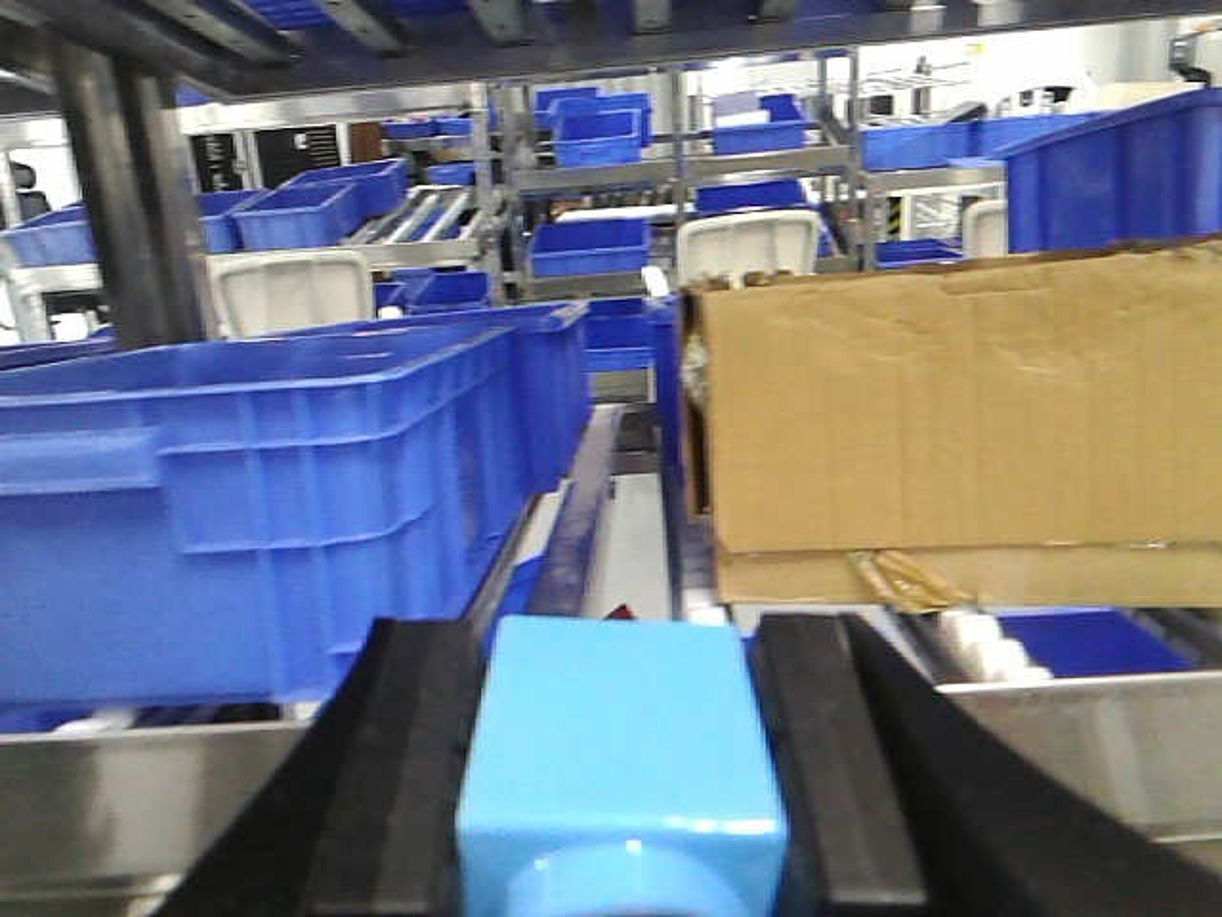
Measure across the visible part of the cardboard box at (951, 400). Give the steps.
Real size ≈ 18.6 cm
Opposite edges: (951, 266), (951, 602)
Apparent size = 602 - 266 = 336 px
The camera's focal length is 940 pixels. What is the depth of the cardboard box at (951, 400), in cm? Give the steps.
Distance from the camera = focal length · real size / apparent size = 940 · 18.6 / 336 = 52.0 cm
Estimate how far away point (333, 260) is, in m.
2.229
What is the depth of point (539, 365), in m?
0.839
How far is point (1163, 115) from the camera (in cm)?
81.6
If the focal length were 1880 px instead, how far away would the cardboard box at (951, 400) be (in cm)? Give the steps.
Distance from the camera = focal length · real size / apparent size = 1880 · 18.6 / 336 = 104.1 cm
